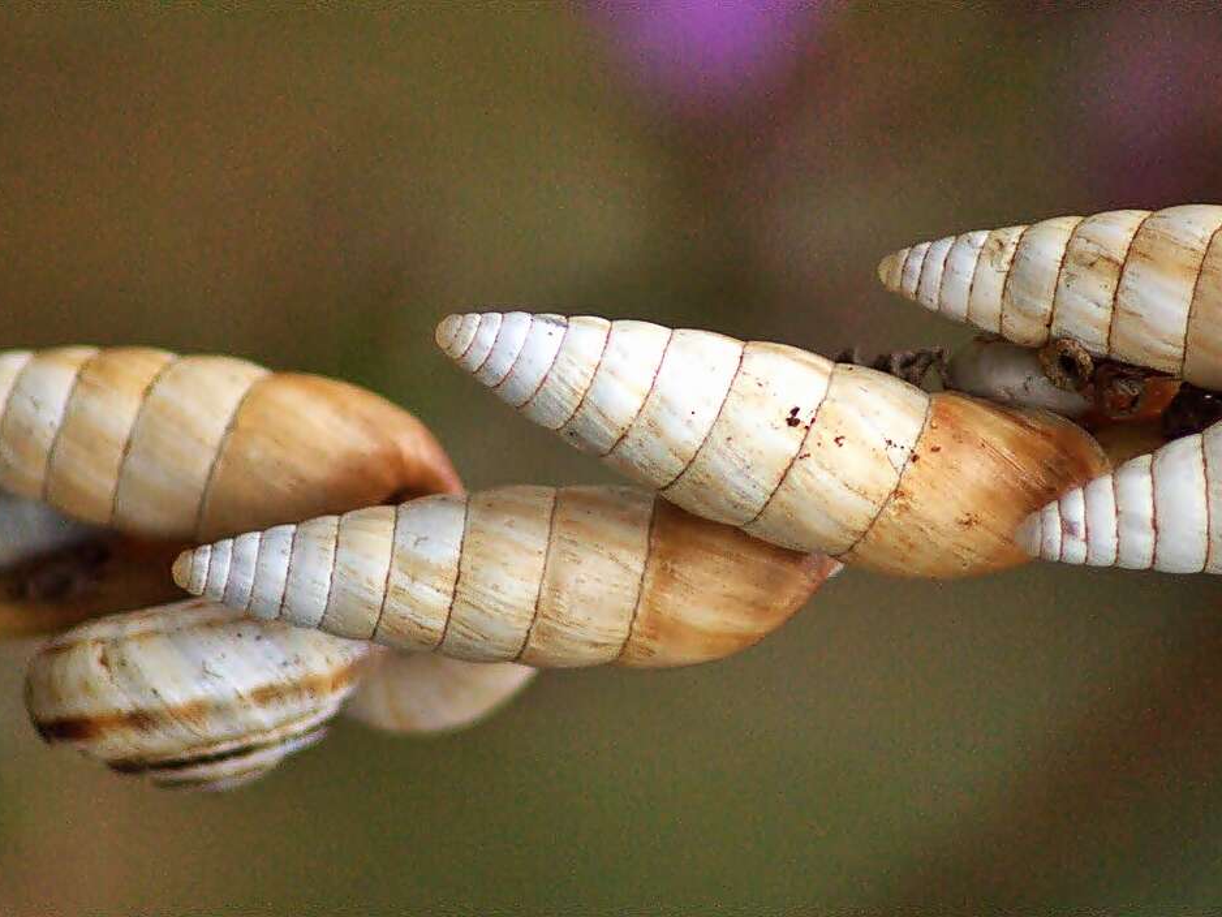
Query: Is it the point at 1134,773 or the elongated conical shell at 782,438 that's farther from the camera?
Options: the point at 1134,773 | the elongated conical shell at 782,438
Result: the point at 1134,773
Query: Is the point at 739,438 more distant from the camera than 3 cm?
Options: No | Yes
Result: Yes
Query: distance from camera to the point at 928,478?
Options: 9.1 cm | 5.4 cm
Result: 5.4 cm
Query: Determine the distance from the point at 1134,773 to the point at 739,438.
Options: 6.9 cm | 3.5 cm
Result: 3.5 cm
